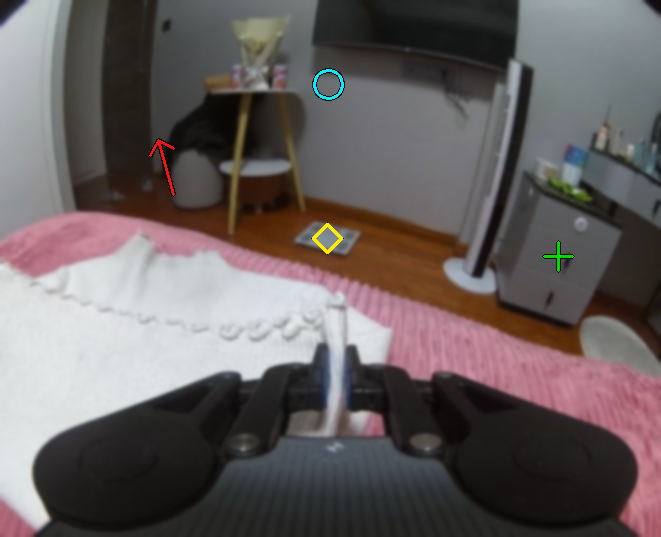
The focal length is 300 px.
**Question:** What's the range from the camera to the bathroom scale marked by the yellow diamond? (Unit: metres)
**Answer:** Its depth is about 1.51m.

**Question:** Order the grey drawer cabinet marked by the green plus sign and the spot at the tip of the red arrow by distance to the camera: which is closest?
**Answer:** That's the grey drawer cabinet marked by the green plus sign.

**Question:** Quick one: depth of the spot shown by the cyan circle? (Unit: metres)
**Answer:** Depth: 1.42m.

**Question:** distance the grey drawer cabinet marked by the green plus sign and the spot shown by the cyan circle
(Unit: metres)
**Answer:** I get 1.38m.

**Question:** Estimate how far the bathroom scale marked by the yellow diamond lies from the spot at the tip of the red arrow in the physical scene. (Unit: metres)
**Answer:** It's about 1.72m.

